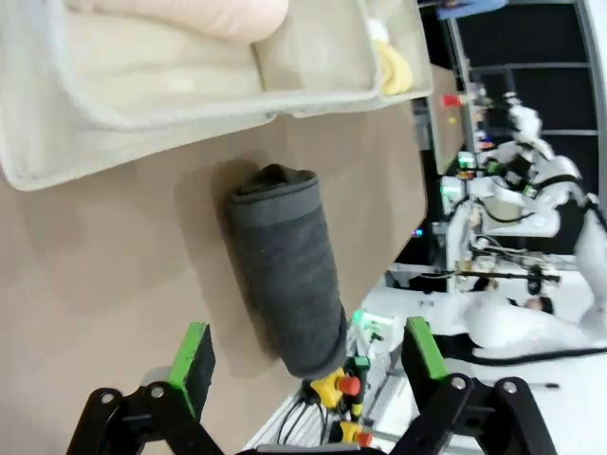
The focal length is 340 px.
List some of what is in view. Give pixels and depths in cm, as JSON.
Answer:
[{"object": "grey towel", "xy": [285, 270], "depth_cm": 29.7}]

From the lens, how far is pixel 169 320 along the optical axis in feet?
0.856

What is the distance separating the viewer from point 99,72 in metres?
0.198

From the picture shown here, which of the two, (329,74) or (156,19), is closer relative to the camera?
(156,19)

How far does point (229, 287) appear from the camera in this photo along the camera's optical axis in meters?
0.319

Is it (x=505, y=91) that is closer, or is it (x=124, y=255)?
(x=124, y=255)

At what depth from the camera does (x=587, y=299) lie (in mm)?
2873

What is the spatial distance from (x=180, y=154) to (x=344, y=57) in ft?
0.574

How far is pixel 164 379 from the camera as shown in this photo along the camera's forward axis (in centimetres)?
10.5

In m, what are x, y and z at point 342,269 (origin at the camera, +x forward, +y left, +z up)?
(0.506, -0.060, -0.054)

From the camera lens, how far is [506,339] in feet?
2.181

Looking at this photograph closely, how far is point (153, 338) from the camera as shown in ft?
0.809

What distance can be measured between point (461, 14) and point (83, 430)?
3.244m

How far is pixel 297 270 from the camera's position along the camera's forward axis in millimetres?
302

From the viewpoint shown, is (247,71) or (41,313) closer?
(41,313)

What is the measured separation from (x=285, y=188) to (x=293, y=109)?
0.102 meters

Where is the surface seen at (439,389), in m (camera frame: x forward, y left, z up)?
(0.093, -0.042, -0.048)

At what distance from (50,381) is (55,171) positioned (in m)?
0.140
